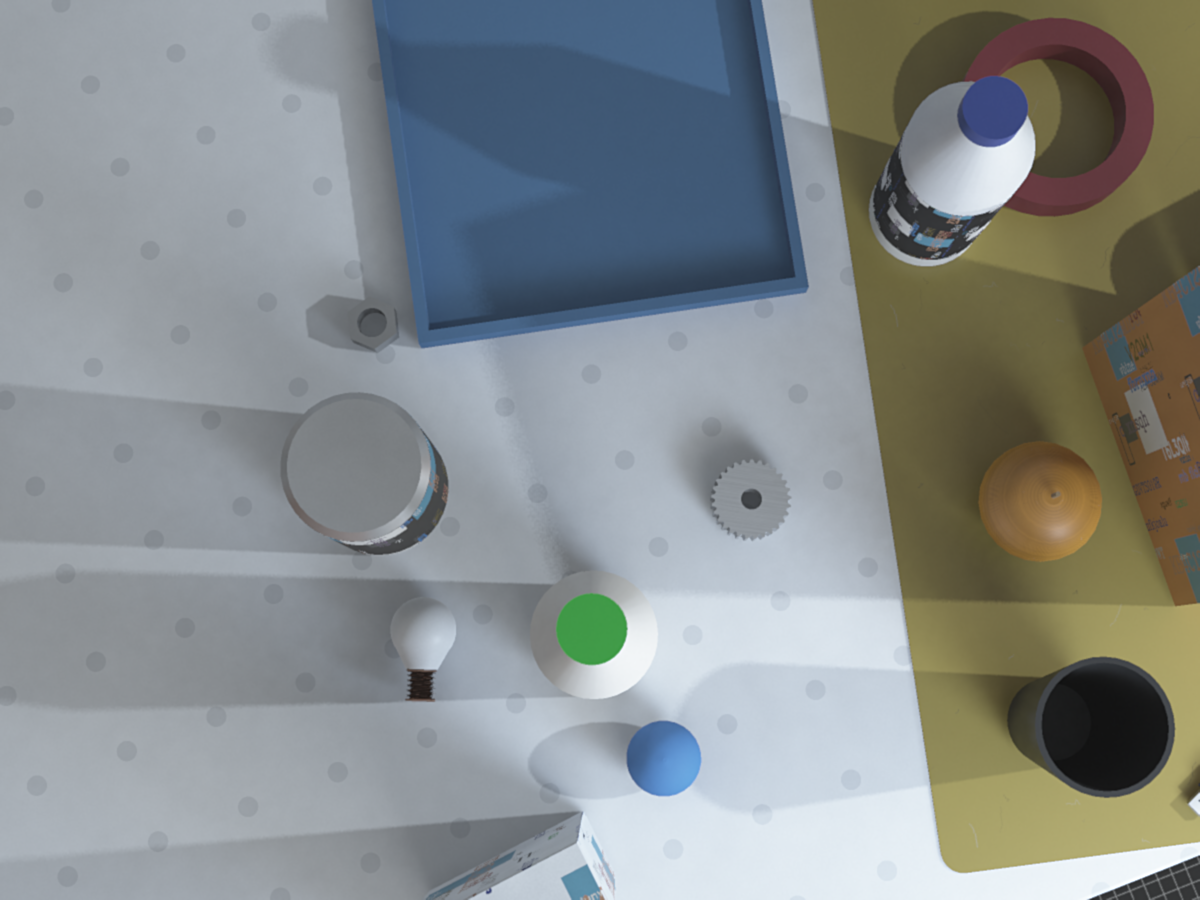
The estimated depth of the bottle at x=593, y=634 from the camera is 76 centimeters.
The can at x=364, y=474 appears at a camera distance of 89 centimeters.
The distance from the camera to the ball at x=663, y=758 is 94 centimeters.
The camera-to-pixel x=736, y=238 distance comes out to 101 centimeters.
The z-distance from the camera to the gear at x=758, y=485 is 98 centimeters.
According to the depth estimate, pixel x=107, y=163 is 102 centimeters from the camera.
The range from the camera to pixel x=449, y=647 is 97 centimeters.
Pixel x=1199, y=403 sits 86 centimeters from the camera.
